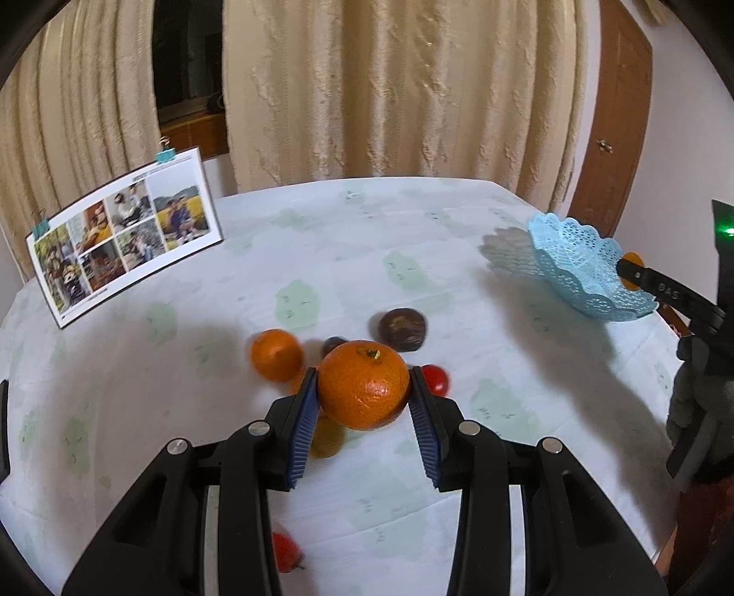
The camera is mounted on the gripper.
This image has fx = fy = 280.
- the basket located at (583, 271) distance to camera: 13 inches
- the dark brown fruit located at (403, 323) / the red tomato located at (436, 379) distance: 2 inches
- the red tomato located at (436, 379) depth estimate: 7 inches
